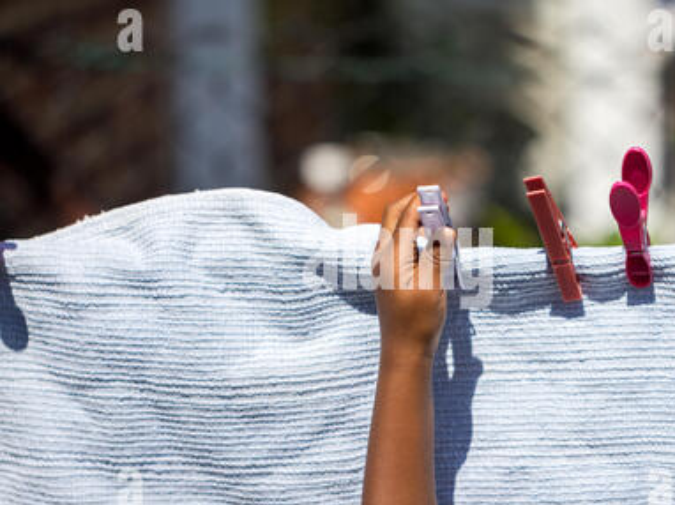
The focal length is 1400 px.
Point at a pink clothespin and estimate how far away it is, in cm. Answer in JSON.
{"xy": [635, 214], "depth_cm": 80.0}
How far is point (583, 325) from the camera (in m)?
0.84
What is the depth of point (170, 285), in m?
0.88
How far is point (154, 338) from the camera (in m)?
0.89
